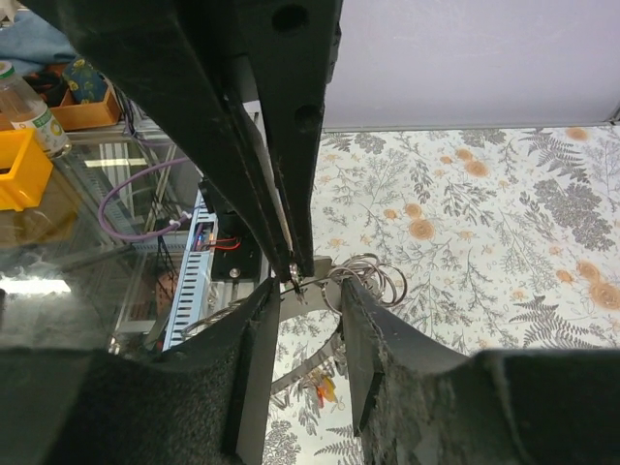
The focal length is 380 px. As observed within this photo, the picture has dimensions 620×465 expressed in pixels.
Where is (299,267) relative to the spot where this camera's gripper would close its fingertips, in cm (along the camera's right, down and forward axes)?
(-0.5, -0.6, 0.8)

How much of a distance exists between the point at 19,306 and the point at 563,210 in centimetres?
83.7

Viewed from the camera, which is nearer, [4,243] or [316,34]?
[316,34]

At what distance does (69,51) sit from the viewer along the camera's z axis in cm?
79.7

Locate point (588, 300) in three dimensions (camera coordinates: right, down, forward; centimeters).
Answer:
(37.6, 8.7, 51.3)

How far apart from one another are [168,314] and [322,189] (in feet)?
1.03

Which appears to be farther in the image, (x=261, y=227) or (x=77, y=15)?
(x=261, y=227)

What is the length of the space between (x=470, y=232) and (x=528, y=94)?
37.9cm

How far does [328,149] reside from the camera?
2.336 feet

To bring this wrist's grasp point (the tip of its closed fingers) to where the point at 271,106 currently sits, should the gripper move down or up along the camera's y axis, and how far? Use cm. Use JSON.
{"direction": "up", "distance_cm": 5.3}

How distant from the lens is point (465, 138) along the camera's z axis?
724mm

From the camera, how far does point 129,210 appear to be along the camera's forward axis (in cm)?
63.4

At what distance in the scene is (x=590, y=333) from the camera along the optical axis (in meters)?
0.48

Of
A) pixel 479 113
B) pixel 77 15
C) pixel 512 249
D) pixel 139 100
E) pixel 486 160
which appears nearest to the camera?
pixel 77 15

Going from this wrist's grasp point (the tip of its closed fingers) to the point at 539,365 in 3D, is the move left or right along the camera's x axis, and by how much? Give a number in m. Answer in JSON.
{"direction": "right", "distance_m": 0.021}

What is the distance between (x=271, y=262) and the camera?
0.15 metres

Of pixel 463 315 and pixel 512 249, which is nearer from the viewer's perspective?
pixel 463 315

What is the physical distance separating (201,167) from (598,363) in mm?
104

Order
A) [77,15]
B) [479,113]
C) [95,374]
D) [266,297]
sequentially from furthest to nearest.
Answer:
[479,113]
[266,297]
[77,15]
[95,374]

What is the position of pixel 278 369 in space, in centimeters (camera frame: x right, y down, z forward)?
(-4.3, 16.4, 46.7)

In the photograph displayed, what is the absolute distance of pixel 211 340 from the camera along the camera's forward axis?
84mm

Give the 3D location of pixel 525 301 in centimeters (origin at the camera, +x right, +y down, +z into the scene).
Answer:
(29.0, 8.9, 51.5)

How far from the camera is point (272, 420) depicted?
1.420ft

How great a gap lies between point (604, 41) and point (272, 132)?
0.85 meters

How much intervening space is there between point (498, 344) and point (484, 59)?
1.720 ft

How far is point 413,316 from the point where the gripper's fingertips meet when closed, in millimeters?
391

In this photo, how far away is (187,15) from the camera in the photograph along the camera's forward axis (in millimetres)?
79
